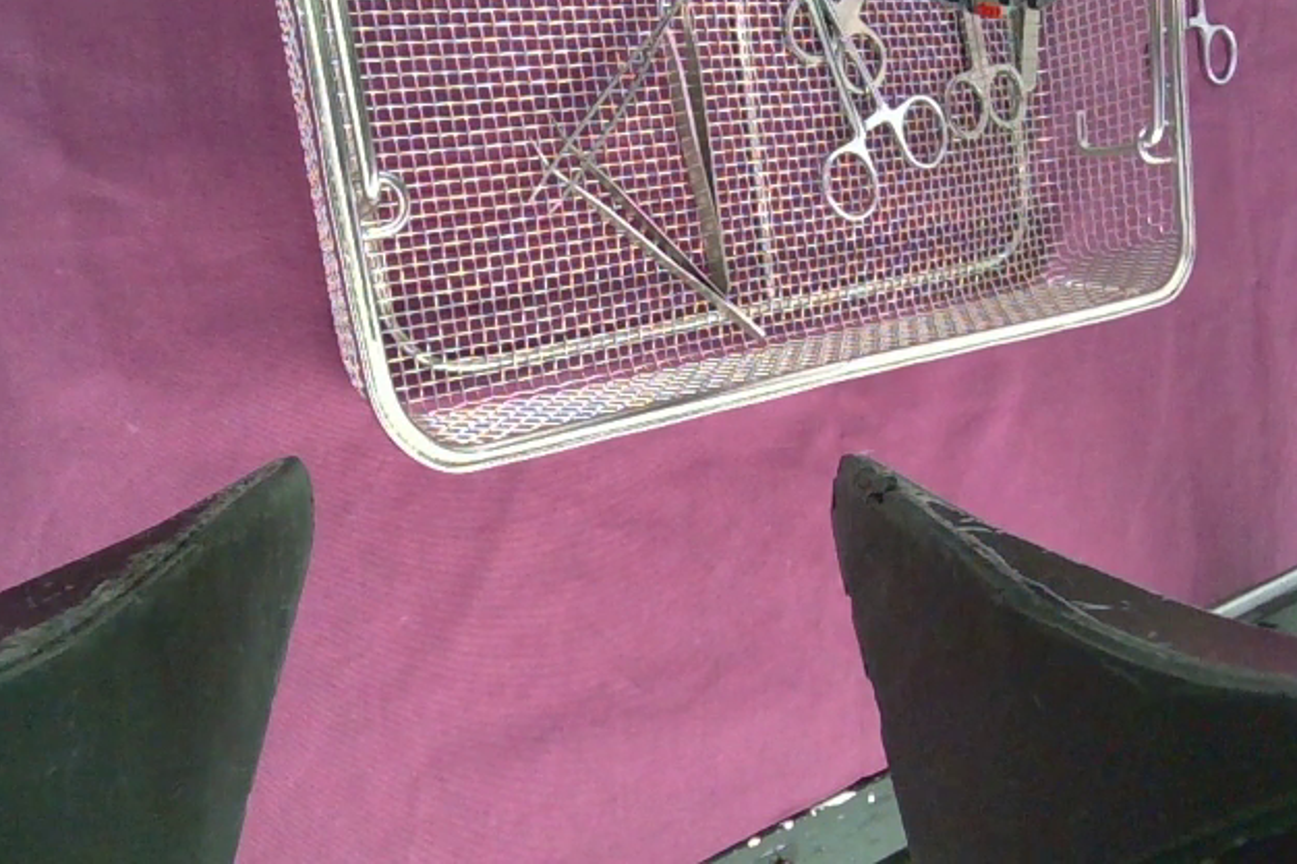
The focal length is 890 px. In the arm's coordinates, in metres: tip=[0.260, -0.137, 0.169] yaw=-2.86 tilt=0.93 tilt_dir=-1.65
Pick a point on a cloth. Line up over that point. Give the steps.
Cloth: pixel (17, 347)
Going straight down, the gripper lands at: (422, 428)
Gap right in the picture ≈ -0.100 m
Gap up in the picture ≈ 0.022 m
Picture right, in the arm's axes = (cos(yaw), sin(yaw)) = (cos(-2.86), sin(-2.86)) = (-0.961, -0.278)
Picture up, in the arm's axes = (-sin(yaw), cos(yaw)) = (0.278, -0.961)
Move = gap right × picture right + gap up × picture up = -0.100 × (-0.961, -0.278) + 0.022 × (0.278, -0.961) = (0.102, 0.007) m
Target = tip + move = (0.260, -0.137) + (0.102, 0.007) = (0.362, -0.130) m
Length of the move = √(0.102² + 0.007²) = 0.102 m
Lined up before moving (within 0.02 m)? 0.102 ≥ 0.02, so no
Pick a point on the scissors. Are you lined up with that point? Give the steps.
Scissors: pixel (852, 77)
Going straight down, the gripper lands at: (422, 428)
Gap right in the picture ≈ 0.199 m
Gap up in the picture ≈ 0.132 m
Picture right, in the arm's axes = (cos(yaw), sin(yaw)) = (cos(-2.86), sin(-2.86)) = (-0.961, -0.278)
Picture up, in the arm's axes = (-sin(yaw), cos(yaw)) = (0.278, -0.961)
Move = gap right × picture right + gap up × picture up = 0.199 × (-0.961, -0.278) + 0.132 × (0.278, -0.961) = (-0.155, -0.182) m
Target = tip + move = (0.260, -0.137) + (-0.155, -0.182) = (0.105, -0.319) m
Length of the move = √((-0.155)² + (-0.182)²) = 0.239 m
Lined up (within 0.02 m)? 0.239 ≥ 0.02, so no
